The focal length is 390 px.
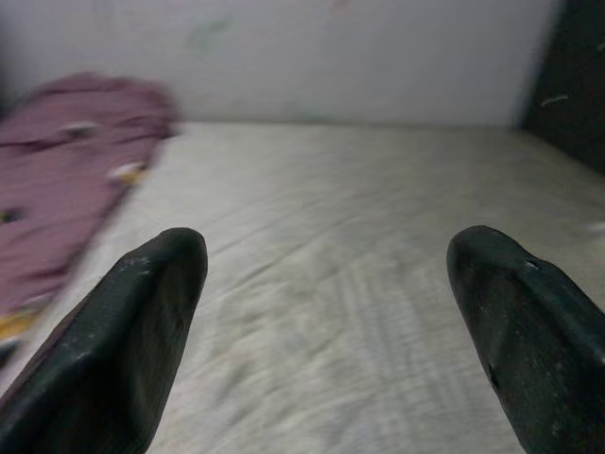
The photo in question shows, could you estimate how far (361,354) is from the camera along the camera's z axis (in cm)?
53.7

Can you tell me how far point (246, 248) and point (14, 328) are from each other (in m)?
0.363

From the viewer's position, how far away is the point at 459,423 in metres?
0.457

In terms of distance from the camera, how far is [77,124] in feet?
3.416

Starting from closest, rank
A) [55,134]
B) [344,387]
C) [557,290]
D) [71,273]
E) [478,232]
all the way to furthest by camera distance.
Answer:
[557,290]
[478,232]
[344,387]
[71,273]
[55,134]

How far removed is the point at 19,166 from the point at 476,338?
42.81 inches

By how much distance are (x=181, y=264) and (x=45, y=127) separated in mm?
1164

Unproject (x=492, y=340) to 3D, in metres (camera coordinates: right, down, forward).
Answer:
(0.040, 0.024, 0.081)

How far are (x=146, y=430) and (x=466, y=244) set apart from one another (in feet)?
0.261

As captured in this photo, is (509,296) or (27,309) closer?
(509,296)

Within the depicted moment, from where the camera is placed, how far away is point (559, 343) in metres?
0.061

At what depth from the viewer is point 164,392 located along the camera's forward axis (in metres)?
0.079

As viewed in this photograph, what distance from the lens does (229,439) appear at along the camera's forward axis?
0.431m

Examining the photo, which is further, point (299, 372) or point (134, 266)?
point (299, 372)

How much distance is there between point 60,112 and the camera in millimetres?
1062

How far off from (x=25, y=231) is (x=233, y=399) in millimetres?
531

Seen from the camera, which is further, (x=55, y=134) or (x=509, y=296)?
(x=55, y=134)

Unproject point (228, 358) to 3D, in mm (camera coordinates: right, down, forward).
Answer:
(-103, 175, 521)

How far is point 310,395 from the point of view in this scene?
1.576ft

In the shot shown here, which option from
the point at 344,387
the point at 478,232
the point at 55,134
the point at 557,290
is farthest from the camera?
the point at 55,134

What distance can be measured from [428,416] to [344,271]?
0.914ft

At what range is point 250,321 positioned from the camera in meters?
0.579

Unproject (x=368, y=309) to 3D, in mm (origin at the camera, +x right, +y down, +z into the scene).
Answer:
(100, 127, 609)
